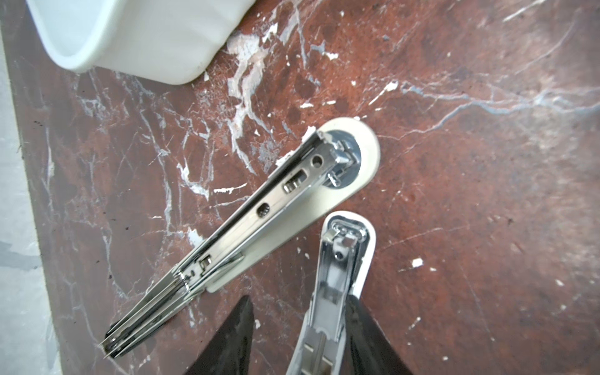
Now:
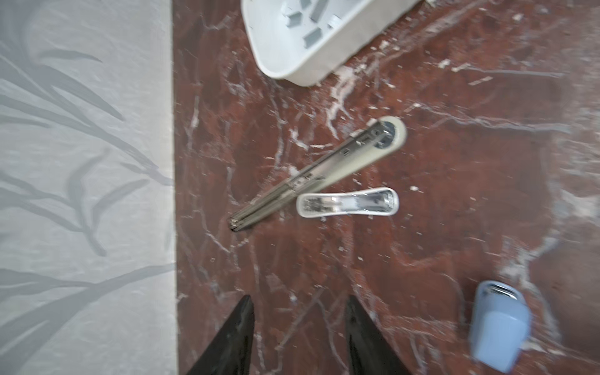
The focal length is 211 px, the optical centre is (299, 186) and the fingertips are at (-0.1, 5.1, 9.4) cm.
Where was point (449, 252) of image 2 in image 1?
out of view
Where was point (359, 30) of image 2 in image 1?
out of view
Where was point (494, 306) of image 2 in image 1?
out of view
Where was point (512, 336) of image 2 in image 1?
out of view
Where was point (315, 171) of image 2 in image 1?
[217, 248]
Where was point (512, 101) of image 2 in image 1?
out of view
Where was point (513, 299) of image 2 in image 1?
out of view
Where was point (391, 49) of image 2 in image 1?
out of view
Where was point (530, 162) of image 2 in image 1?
out of view
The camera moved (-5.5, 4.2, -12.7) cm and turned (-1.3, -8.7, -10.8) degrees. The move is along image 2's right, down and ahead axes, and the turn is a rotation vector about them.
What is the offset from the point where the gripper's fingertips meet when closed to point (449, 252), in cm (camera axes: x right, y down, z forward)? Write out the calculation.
In image 1: out of view, so can't triangulate
Depth by eye ≈ 20.5 cm
Right of the camera ≈ 14.6 cm
Down from the camera ≈ 6.0 cm
Offset = (right, down, depth) − fingertips = (14.6, 6.0, 20.5) − (-0.1, 5.1, 9.4) = (14.7, 0.9, 11.1) cm
Would the fingertips close on that exact spot? no
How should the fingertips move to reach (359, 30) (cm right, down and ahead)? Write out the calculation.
In image 1: out of view, so can't triangulate
Depth by eye ≈ 21.4 cm
Right of the camera ≈ 6.1 cm
Down from the camera ≈ -14.9 cm
Offset = (right, down, depth) − fingertips = (6.1, -14.9, 21.4) − (-0.1, 5.1, 9.4) = (6.2, -20.0, 12.0) cm
Would the fingertips close on that exact spot? no
